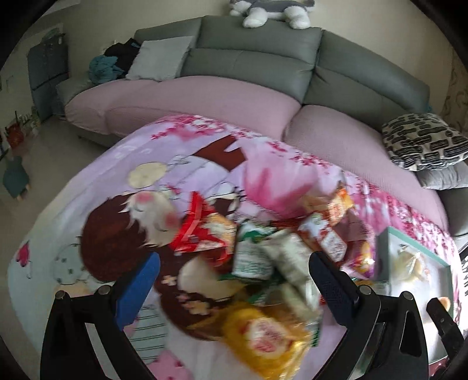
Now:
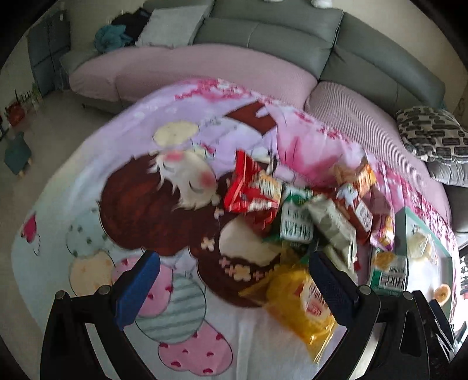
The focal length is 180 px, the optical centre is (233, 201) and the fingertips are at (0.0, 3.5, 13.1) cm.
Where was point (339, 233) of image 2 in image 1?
[295, 270]
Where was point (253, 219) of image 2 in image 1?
[211, 258]
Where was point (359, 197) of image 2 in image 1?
[328, 226]
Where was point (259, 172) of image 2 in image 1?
[210, 214]
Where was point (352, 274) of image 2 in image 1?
[314, 309]
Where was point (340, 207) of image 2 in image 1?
[306, 239]
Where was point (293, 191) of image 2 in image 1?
[251, 228]
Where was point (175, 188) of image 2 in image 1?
[142, 227]
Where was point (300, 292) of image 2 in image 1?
[246, 331]
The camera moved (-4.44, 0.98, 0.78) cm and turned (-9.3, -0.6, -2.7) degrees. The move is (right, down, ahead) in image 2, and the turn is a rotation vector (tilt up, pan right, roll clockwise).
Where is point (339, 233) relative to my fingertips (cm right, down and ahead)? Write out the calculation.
In image 1: (295, 270)
Lens distortion: too large to triangulate
Estimated depth ~ 14.7 cm
Right of the camera ~ 10.1 cm
Down from the camera ~ 3.1 cm
Offset = (right, down, depth) - fingertips = (10.1, 3.1, 14.7) - (0.0, 3.5, 13.1) = (10.1, -0.4, 1.6) cm
Would the fingertips close on that exact spot? no
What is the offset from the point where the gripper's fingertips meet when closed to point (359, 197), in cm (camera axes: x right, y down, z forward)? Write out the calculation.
In image 1: (328, 226)
Lens distortion: too large to triangulate
Estimated depth ~ 19.0 cm
Right of the camera ~ 16.2 cm
Down from the camera ~ -0.5 cm
Offset = (right, down, depth) - fingertips = (16.2, -0.5, 19.0) - (0.0, 3.5, 13.1) = (16.2, -4.0, 5.9) cm
Would the fingertips close on that exact spot? no
